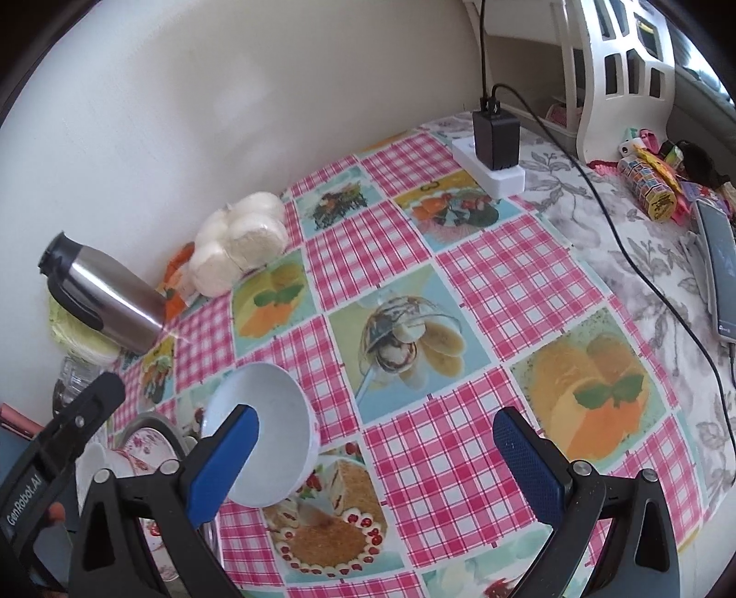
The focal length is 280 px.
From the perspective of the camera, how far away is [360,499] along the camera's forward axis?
0.19 m

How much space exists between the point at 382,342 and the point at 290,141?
1.340 ft

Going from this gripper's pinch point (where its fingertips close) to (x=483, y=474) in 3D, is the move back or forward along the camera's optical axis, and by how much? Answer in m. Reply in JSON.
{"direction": "forward", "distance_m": 0.041}

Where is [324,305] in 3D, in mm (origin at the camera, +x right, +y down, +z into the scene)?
(-50, -19, 287)

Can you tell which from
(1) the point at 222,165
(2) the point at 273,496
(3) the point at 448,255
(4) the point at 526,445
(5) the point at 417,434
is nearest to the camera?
(4) the point at 526,445

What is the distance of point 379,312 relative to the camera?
10.32 inches

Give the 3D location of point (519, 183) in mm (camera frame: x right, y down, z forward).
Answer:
(168, -162, 266)

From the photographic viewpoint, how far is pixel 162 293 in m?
0.47

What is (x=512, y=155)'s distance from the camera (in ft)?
0.80

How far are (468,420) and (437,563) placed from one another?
0.12 metres

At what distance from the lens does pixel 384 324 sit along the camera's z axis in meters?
0.25

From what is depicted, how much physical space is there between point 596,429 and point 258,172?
592 millimetres

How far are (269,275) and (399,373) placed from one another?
21.3 cm

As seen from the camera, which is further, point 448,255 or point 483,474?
point 448,255

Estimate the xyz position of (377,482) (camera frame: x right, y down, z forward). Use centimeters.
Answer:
(0.3, 12.1, 19.3)

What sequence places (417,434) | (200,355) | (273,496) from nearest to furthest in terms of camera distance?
1. (273,496)
2. (417,434)
3. (200,355)

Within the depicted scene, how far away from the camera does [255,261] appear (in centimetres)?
34.0

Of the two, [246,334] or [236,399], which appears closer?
[236,399]

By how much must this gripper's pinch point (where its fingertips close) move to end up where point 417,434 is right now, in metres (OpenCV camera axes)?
(0.032, 0.047, 0.072)

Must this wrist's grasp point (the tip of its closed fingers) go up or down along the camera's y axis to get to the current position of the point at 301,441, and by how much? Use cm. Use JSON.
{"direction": "down", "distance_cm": 5.0}

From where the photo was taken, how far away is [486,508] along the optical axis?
15.7 centimetres

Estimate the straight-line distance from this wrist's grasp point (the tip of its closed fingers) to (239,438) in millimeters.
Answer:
64

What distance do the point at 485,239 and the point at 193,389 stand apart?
383mm

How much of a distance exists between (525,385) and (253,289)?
0.32 m

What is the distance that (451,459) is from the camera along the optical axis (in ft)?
0.60

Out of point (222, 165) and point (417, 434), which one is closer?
point (417, 434)

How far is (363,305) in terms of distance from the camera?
271 mm
